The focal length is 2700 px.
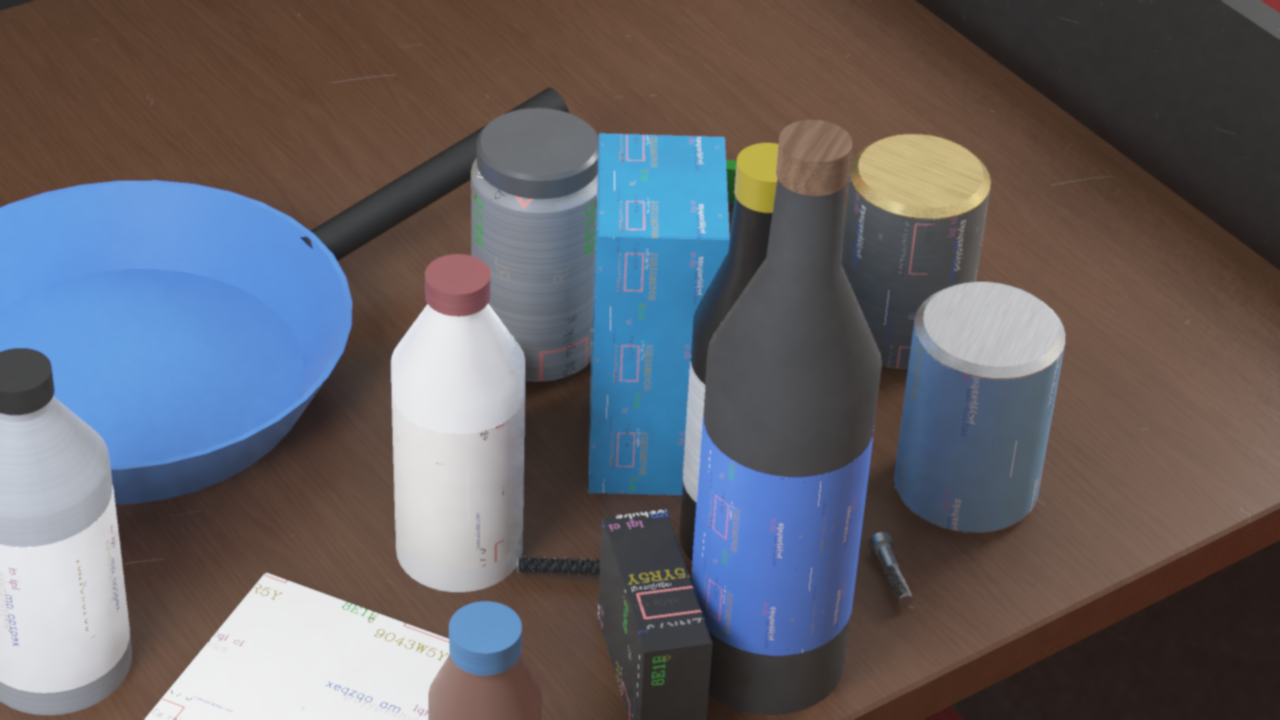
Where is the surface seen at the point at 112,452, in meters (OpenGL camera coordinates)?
(-0.270, -0.047, -1.381)

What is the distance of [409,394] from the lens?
124.9 centimetres

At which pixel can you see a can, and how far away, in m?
(978, 406), 1.306 m

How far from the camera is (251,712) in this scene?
1.233 meters

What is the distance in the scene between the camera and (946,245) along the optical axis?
4.612 ft

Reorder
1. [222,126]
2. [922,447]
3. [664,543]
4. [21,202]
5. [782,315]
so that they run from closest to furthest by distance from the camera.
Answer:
[782,315], [664,543], [922,447], [21,202], [222,126]

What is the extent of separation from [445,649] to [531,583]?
0.241 ft

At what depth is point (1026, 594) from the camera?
52.46 inches

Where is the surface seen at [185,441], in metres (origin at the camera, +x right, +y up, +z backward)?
(-0.234, -0.042, -1.390)

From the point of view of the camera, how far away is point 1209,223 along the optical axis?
1577 mm

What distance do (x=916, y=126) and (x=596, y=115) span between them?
0.195 m

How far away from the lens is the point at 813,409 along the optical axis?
1145 millimetres

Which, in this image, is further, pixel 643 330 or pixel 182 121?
pixel 182 121

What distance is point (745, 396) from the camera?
45.27 inches

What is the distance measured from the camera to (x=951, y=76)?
5.534 ft

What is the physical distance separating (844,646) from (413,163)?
1.546 ft

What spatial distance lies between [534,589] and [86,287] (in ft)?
1.107

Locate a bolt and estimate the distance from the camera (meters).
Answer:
[890, 566], 1.331 meters

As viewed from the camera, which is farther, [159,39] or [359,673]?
[159,39]
